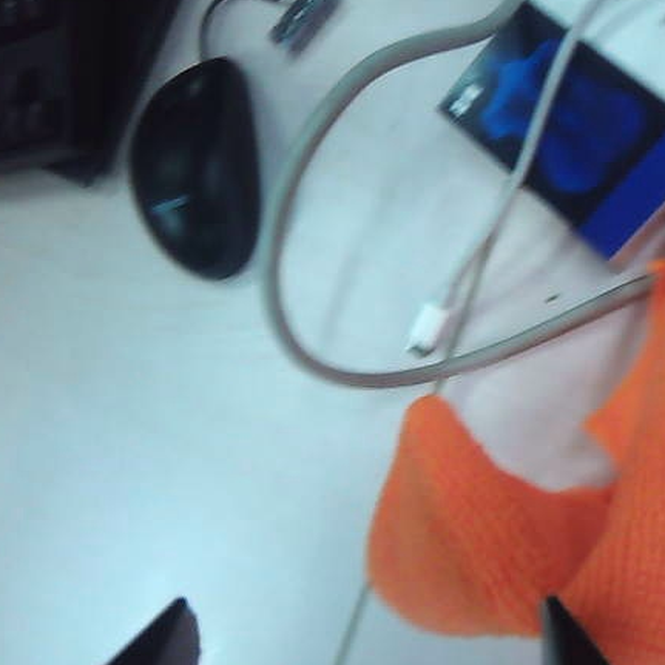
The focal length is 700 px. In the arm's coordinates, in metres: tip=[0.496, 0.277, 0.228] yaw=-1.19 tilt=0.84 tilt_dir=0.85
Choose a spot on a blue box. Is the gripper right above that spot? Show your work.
Blue box: at (610, 119)
Spot straight below the gripper: (494, 565)
Error right in the picture: about 0.001 m
Error up in the picture: about 0.141 m
Picture right, in the arm's axes = (cos(yaw), sin(yaw)) = (cos(-1.19), sin(-1.19)) = (0.372, -0.928)
Picture up, in the arm's axes = (-sin(yaw), cos(yaw)) = (0.928, 0.372)
Move = error right * picture right + error up * picture up = 0.001 * (0.372, -0.928) + 0.141 * (0.928, 0.372) = (0.131, 0.052) m
New position = tip + move = (0.496, 0.277) + (0.131, 0.052) = (0.627, 0.329) m
Length of the move = sqrt(0.131^2 + 0.052^2) = 0.141 m
Lined up (within 0.02 m)? 0.141 >= 0.02, so no
